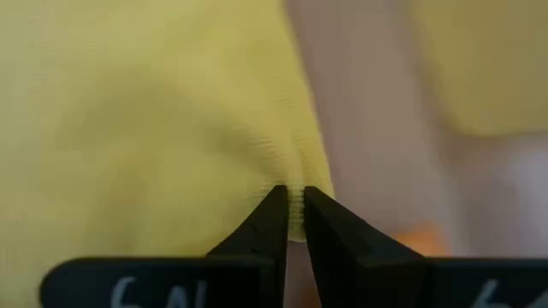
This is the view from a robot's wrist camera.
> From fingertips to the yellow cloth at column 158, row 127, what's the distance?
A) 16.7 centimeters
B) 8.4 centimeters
B
